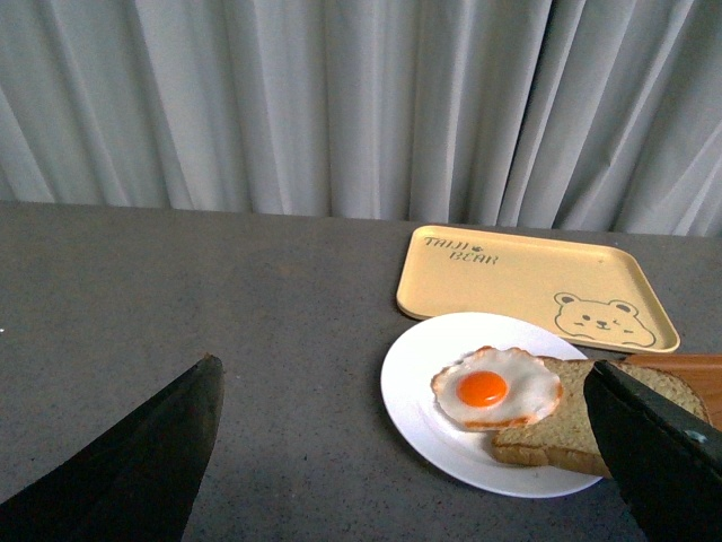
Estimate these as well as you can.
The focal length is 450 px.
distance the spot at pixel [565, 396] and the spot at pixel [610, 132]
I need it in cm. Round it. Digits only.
45

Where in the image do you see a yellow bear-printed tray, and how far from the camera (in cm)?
[529, 282], 58 centimetres

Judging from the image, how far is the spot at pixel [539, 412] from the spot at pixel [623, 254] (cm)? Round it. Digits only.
38

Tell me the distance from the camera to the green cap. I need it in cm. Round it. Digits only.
not in view

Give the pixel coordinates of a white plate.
[423, 401]

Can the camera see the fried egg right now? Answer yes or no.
yes

